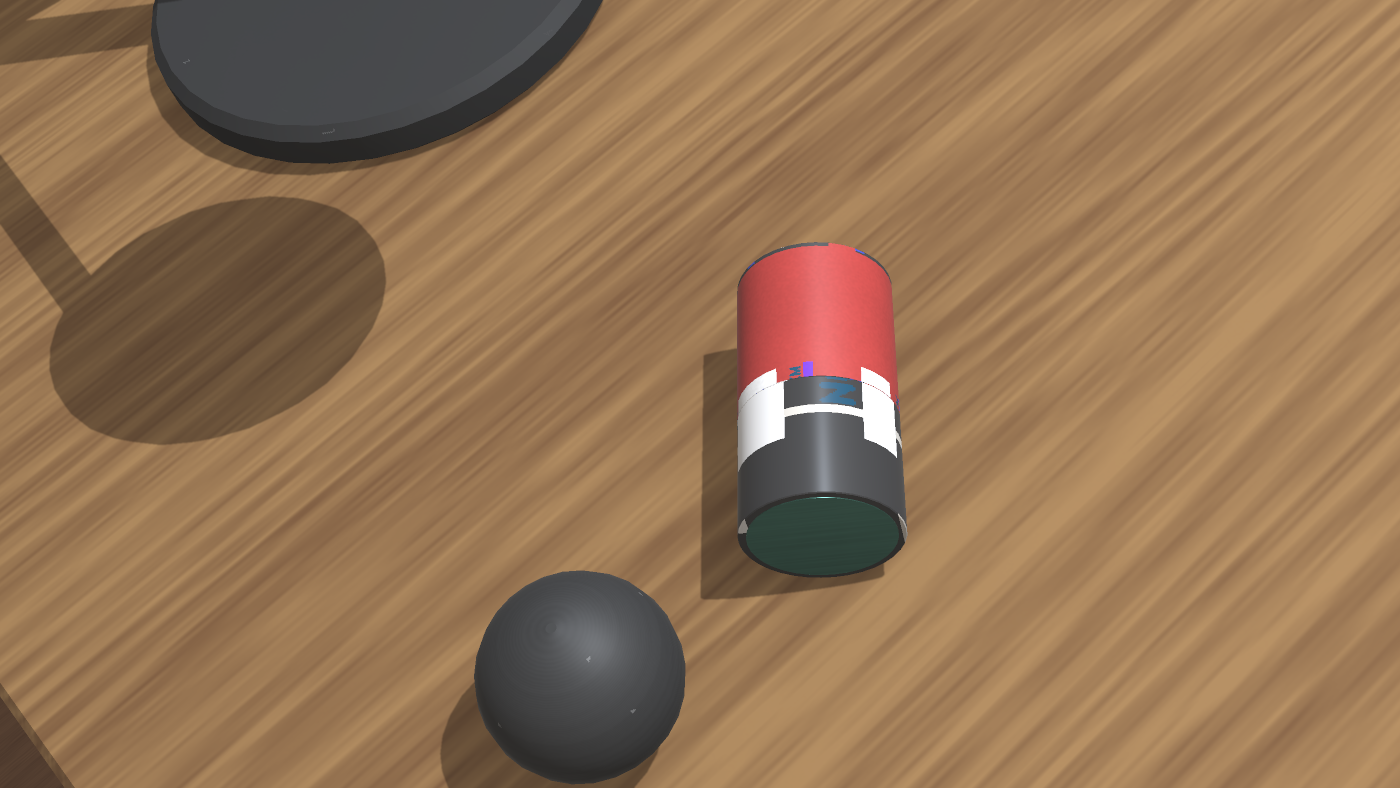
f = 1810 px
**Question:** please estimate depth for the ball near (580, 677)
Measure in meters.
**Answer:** 0.322 m

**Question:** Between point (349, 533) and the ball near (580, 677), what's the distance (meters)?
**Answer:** 0.095 m

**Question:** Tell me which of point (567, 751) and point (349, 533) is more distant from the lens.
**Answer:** Point (349, 533)

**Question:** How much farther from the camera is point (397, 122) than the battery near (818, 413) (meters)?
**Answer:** 0.102 m

